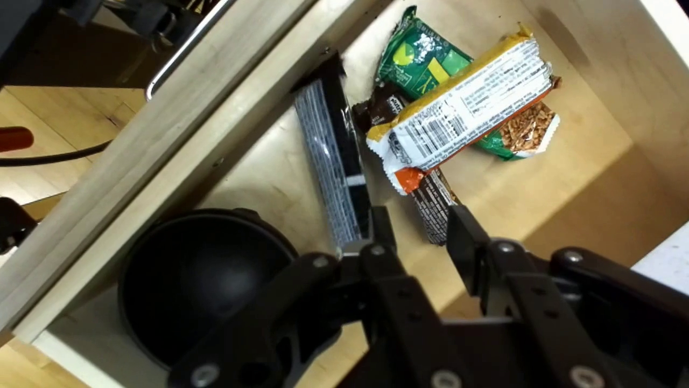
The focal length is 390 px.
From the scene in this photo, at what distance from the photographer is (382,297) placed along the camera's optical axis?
93mm

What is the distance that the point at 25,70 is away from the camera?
33.2 centimetres

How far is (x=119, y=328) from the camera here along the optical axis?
10.19 inches

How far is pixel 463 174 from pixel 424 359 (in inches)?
9.44

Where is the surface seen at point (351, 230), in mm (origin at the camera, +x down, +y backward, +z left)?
(28, -262, -2)

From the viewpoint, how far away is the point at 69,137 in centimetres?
98.5

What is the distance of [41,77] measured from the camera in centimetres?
36.0

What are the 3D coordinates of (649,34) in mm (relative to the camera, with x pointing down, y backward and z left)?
(-78, -199, -153)

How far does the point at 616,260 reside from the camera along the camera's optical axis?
31.3 cm

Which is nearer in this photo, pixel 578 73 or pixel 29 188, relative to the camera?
pixel 578 73

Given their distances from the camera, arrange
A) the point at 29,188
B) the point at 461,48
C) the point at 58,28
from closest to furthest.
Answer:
the point at 461,48
the point at 58,28
the point at 29,188

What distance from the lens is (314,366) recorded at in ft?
1.101

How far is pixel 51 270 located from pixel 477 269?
0.653 ft

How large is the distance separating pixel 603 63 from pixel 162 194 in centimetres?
27.5

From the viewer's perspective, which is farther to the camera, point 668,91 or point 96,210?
point 668,91

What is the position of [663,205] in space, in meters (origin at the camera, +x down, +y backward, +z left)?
(0.013, -0.305, -0.244)

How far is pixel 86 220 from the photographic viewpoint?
18.7 centimetres

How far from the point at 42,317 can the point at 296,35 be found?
206 mm

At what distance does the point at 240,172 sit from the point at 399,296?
0.224 metres

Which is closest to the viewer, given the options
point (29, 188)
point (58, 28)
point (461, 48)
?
point (461, 48)

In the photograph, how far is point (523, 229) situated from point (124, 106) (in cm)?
98.0

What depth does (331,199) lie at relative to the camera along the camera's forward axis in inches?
10.60

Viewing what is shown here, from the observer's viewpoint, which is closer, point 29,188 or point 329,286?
point 329,286
